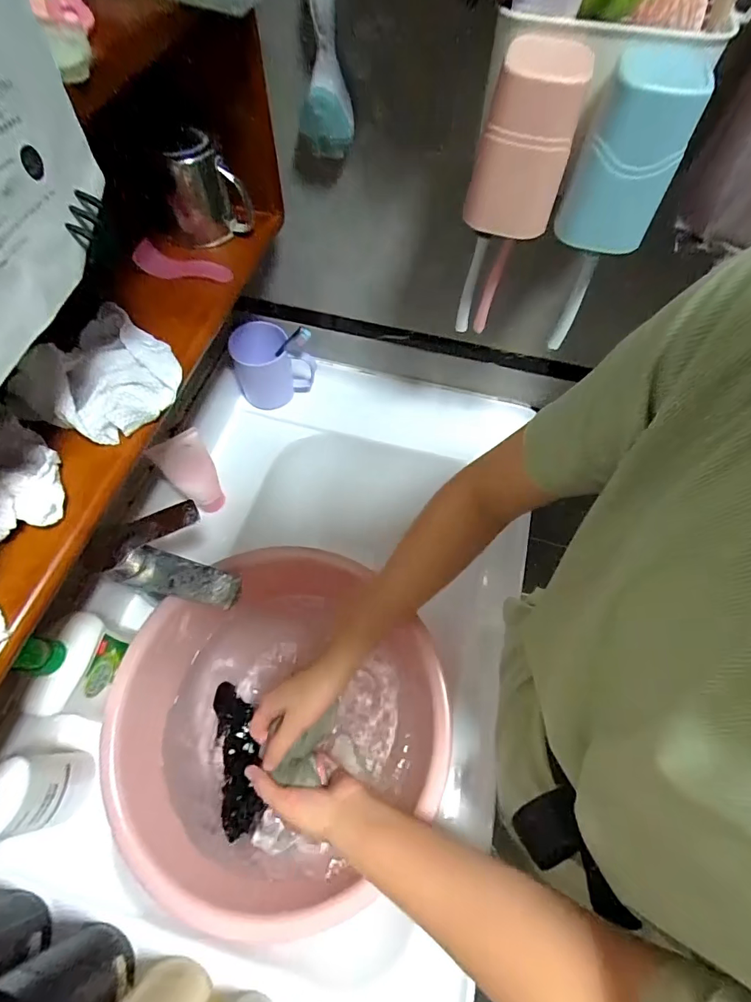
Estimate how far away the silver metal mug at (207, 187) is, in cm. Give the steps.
Opposite edges: (180, 126), (224, 243)
Actual span ≈ 12.1 cm
Span in pixels = √((224 - 180)² + (243 - 126)²) = 125 px
Focal length ≈ 450 px
Depth = focal length × actual span / span in pixels = 450 × 12.1 / 125 = 43.6 cm
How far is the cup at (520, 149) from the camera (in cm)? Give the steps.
Opposite edges: (558, 35), (500, 238)
Actual span ≈ 14.5 cm
Span in pixels = √((558 - 500)² + (238 - 35)²) = 211 px
Depth = focal length × actual span / span in pixels = 450 × 14.5 / 211 = 30.9 cm
